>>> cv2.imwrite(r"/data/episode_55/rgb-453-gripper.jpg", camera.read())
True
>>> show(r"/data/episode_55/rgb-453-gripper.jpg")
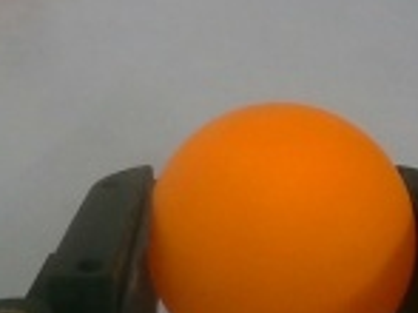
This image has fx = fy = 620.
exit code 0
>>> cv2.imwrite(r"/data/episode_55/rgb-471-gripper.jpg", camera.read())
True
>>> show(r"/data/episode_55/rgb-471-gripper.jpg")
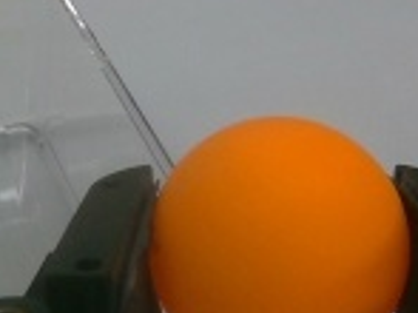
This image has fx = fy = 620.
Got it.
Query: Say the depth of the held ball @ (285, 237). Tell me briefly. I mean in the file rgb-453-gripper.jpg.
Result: Approximately 0.069 m.
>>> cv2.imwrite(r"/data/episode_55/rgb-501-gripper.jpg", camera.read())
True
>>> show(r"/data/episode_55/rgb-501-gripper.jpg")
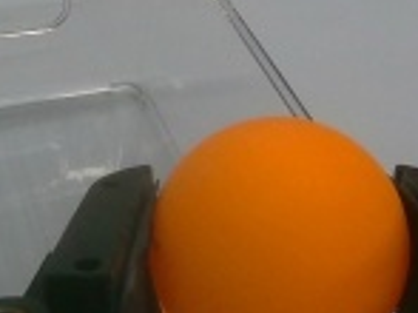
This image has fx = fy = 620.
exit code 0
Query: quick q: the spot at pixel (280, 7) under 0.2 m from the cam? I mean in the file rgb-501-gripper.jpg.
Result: No
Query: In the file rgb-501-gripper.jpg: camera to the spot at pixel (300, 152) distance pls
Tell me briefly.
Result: The camera is 0.074 m from the spot at pixel (300, 152).
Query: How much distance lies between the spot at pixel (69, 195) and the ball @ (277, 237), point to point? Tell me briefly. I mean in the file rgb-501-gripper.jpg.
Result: Estimated: 0.169 m.
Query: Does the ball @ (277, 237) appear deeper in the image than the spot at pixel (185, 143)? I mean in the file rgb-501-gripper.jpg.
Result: No
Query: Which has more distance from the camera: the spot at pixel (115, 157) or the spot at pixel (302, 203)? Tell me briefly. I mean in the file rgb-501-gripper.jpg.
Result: The spot at pixel (115, 157) is farther.
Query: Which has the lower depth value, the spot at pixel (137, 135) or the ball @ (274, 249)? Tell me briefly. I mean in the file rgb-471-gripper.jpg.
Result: The ball @ (274, 249) is closer.
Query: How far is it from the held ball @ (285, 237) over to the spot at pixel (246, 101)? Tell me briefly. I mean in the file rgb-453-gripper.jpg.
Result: Around 0.120 m, point to point.
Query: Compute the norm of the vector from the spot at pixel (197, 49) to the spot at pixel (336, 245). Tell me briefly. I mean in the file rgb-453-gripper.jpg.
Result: Just about 0.133 m.
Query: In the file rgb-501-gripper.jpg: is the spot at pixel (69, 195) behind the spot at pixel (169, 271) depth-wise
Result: Yes
